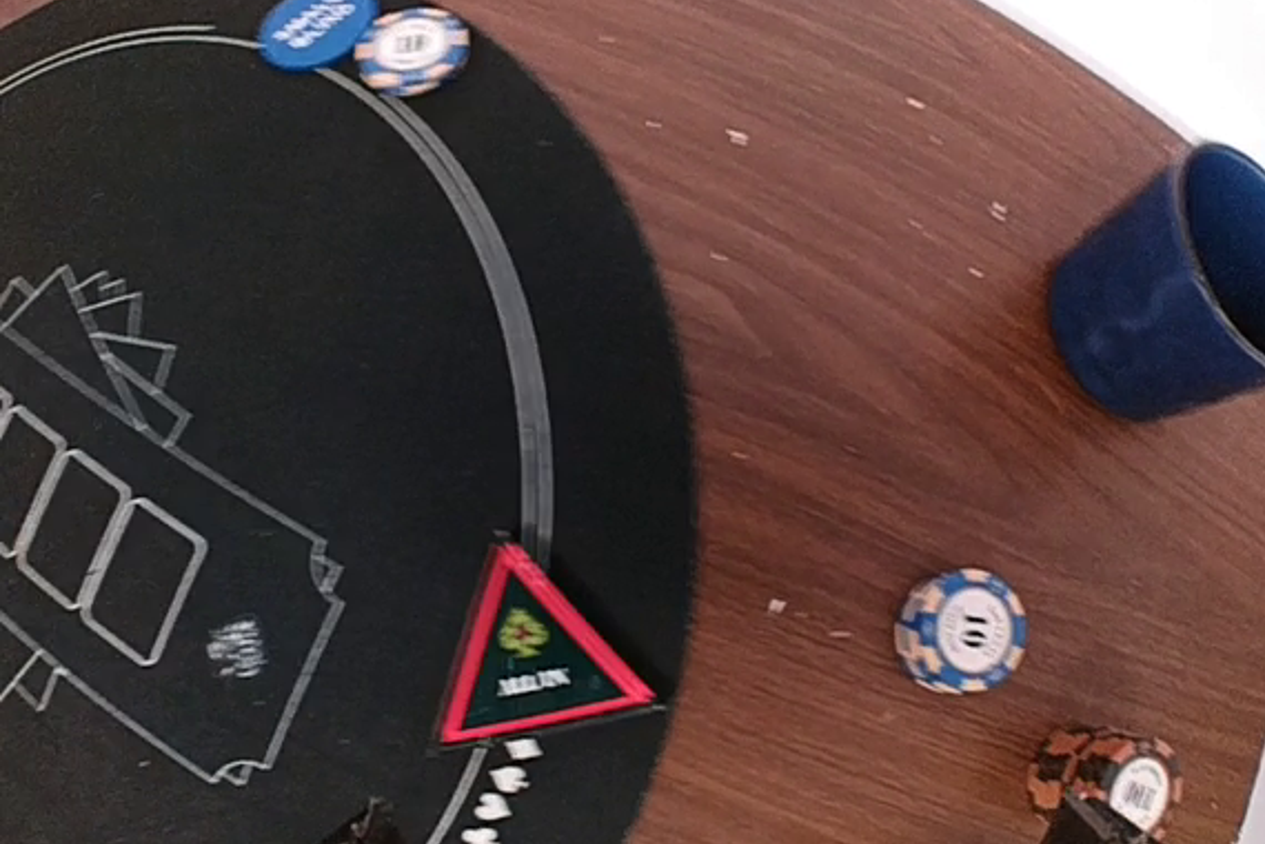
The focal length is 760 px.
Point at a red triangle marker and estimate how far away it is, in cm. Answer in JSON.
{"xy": [540, 667], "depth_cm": 20.8}
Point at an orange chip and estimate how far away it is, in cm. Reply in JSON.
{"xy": [1110, 776], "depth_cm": 20.3}
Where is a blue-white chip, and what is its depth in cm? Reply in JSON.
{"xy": [962, 629], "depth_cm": 23.2}
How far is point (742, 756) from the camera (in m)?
0.222
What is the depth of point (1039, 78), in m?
0.317
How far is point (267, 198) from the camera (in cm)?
22.4
